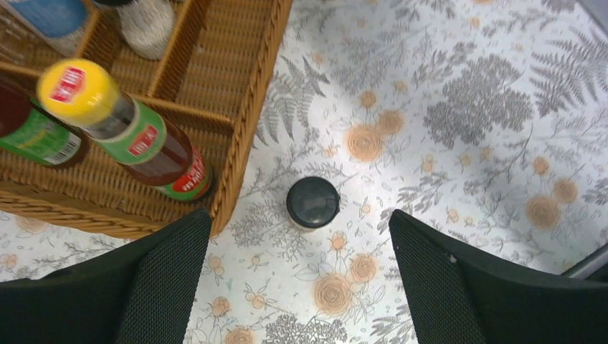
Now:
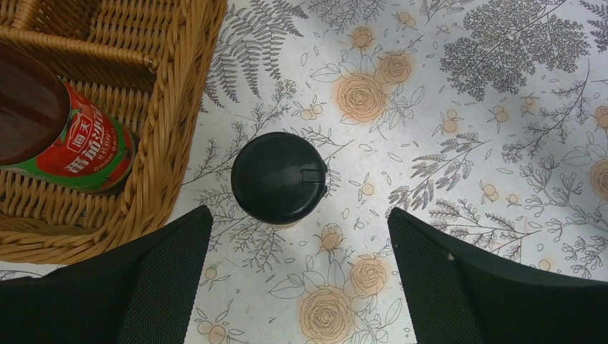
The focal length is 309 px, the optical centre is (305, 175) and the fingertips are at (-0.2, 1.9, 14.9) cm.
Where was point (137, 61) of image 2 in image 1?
[222, 120]
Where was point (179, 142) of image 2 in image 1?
[240, 170]
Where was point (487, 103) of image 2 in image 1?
[455, 151]
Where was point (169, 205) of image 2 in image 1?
[231, 212]
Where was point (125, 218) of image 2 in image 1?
[213, 220]
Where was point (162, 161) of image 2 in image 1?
[237, 185]
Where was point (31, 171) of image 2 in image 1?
[167, 190]
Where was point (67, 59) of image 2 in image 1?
[173, 114]
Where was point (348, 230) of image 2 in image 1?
[350, 236]
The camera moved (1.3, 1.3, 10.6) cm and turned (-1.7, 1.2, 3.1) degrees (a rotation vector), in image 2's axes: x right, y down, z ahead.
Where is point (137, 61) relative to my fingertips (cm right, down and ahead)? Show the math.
Match in image 1: (222, 120)
Lens distortion: small
Corrected for the turn = (222, 120) rotated by (1.7, -1.2, -3.1) degrees = (211, 115)
Disparity in x = 211 - 137 = 74 px
Pixels from centre = 211 - 305 = -94 px
Depth = (focal length * move right - pixels from centre * move ahead) / disparity = (309 * 1.3 - (-94) * 10.6) / 74 = (401.7 - (-996.4)) / 74 = 1398.1 / 74 = 18.9 cm
Right of the camera ≈ -10.4 cm
Down from the camera ≈ -7.1 cm
From the fingertips = (right, down, depth) - fingertips = (-10.4, -7.1, 18.9) - (-0.2, 1.9, 14.9) = (-10.2, -9.0, 4.0) cm
Is that point where the fingertips would close? no
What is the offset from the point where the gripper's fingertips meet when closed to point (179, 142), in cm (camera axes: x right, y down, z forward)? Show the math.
Match in image 1: (240, 170)
Lens distortion: small
Corrected for the turn = (240, 170) rotated by (1.7, -1.2, -3.1) degrees = (233, 165)
Disparity in x = 233 - 179 = 54 px
Pixels from centre = 233 - 305 = -72 px
Depth = (focal length * move right - pixels from centre * move ahead) / disparity = (309 * 1.3 - (-72) * 10.6) / 54 = (401.7 - (-763.2)) / 54 = 1164.9 / 54 = 21.6 cm
Right of the camera = (x - centre x) * depth / focal length = (179 - 305) * 21.6 / 309 = -8.8 cm
Down from the camera = (y - centre y) * depth / focal length = (142 - 175) * 21.6 / 309 = -2.3 cm
From the fingertips = (right, down, depth) - fingertips = (-8.8, -2.3, 21.6) - (-0.2, 1.9, 14.9) = (-8.6, -4.2, 6.7) cm
Is that point where the fingertips would close? no
